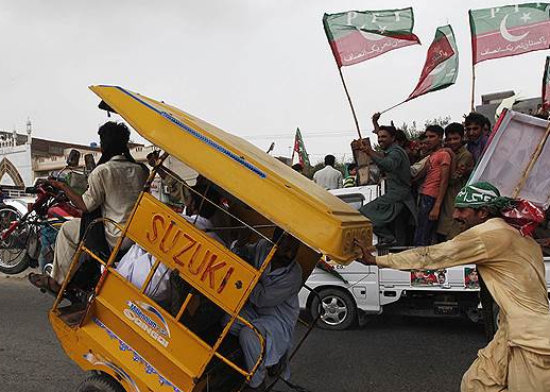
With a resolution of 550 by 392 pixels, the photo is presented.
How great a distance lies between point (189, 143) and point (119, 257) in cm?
131

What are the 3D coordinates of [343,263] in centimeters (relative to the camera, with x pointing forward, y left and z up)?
(249, -35, -34)

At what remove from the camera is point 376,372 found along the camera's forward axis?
4.48 m

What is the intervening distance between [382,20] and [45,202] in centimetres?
504

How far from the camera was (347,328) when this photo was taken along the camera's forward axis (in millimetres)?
6031

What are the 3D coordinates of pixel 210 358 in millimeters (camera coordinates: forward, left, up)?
(2744, 362, -917)

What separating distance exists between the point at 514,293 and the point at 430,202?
3.18 m

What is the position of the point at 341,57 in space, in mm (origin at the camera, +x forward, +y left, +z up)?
(7072, -922, 1911)

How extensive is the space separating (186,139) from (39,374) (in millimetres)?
3121

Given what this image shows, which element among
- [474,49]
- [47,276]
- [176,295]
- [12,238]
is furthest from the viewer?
[474,49]

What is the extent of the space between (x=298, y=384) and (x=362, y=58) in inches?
184

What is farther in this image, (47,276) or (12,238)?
(12,238)

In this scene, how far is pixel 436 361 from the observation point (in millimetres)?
4776

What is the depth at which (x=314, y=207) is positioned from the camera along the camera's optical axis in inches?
96.4

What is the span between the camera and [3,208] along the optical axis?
6410 mm

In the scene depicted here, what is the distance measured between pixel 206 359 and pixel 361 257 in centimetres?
105

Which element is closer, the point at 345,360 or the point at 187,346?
the point at 187,346

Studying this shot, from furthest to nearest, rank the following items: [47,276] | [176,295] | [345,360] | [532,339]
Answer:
[345,360]
[47,276]
[176,295]
[532,339]

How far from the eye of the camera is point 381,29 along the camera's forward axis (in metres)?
7.07

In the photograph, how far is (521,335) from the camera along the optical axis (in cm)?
263

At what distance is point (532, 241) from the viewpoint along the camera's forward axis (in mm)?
2842

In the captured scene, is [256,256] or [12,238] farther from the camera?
[12,238]

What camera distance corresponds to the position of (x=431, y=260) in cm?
276
